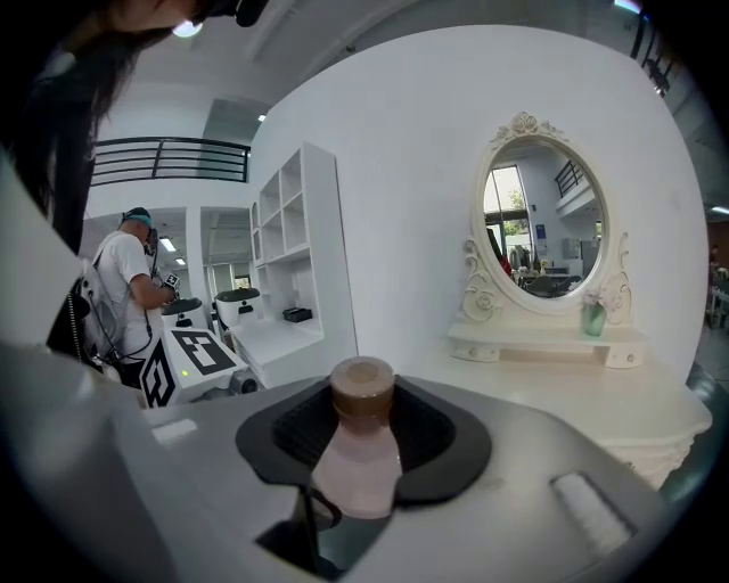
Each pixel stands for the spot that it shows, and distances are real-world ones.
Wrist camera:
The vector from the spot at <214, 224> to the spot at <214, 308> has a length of 2.07 meters.
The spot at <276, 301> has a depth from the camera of 1.33 meters.
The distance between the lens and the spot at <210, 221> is 2.36 meters.
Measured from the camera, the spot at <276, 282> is 1.33 meters away.
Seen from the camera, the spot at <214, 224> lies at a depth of 2.59 meters.
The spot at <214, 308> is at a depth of 1.69 meters.
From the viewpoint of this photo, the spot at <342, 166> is 0.92 meters away.
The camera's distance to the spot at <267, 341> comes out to 0.93 meters.
